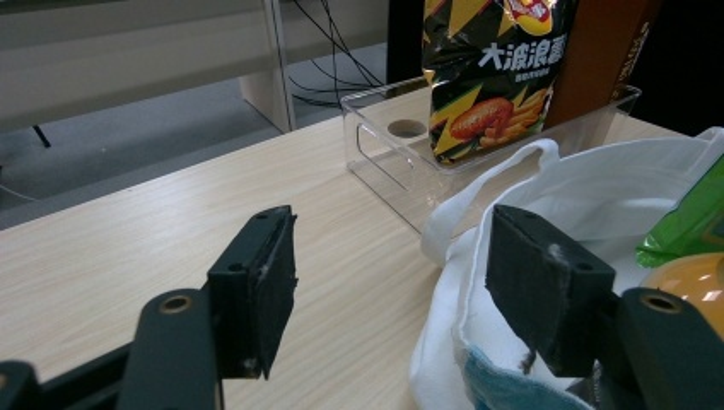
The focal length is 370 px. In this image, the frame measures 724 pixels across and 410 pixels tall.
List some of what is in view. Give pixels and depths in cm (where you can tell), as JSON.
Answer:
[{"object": "brown box", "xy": [596, 58], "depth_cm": 32.8}, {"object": "white-and-green tote bag", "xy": [596, 193], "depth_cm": 25.7}, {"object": "clear plastic tray", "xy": [385, 154]}, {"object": "yellow-and-black chips bag", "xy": [494, 77], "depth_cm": 33.6}]

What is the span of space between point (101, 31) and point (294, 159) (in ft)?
3.791

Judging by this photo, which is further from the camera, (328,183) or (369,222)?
(328,183)

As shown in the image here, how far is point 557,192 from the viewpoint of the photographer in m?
0.245

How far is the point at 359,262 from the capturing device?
30.2 cm

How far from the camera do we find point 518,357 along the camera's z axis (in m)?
0.228

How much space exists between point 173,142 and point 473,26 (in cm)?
171.8

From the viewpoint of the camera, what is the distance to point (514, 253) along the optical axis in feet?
0.291

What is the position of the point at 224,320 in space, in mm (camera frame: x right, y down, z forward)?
(-26, 22, 69)

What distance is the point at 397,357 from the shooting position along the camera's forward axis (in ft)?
0.783

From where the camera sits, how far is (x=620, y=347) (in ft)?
0.206

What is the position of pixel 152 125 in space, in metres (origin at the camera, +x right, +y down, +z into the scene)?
(-1.050, -0.402, 1.854)

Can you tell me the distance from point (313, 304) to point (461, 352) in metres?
0.178

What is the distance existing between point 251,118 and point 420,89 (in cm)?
165.6

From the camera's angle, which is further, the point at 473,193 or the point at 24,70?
the point at 24,70

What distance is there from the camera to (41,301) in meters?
0.275

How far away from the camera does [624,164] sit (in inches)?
9.95

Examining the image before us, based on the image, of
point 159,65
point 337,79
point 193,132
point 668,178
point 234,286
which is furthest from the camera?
point 337,79
